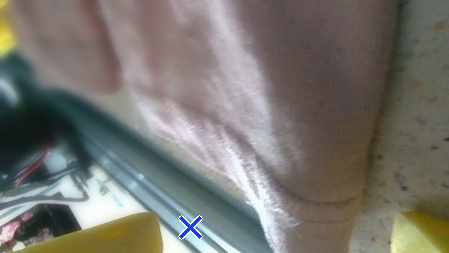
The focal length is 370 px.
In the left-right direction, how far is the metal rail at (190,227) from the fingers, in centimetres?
left 5.1
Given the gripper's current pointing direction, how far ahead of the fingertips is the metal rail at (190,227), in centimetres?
9.7
